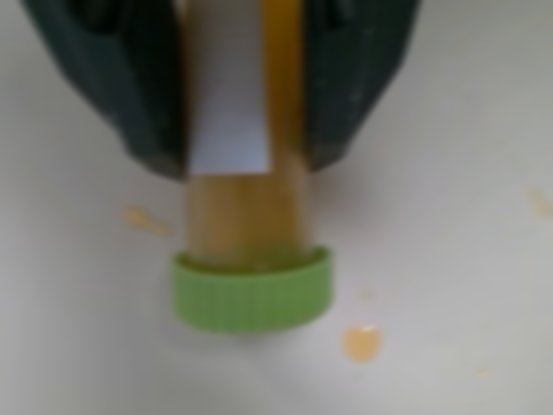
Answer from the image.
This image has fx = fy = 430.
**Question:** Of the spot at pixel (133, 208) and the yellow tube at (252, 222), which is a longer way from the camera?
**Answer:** The spot at pixel (133, 208)

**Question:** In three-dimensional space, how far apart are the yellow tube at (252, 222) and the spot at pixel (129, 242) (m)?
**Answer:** 0.042 metres

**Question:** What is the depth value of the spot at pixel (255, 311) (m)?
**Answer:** 0.078 metres

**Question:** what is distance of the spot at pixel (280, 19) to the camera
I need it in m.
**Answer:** 0.080 metres

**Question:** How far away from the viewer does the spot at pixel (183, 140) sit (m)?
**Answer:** 0.083 metres

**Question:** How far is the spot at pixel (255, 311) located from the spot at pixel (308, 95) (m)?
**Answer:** 0.040 metres

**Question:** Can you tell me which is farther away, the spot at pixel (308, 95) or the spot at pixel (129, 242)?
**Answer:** The spot at pixel (129, 242)

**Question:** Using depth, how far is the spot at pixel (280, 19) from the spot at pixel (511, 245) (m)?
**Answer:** 0.084 metres

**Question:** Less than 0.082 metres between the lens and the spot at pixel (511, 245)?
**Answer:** No

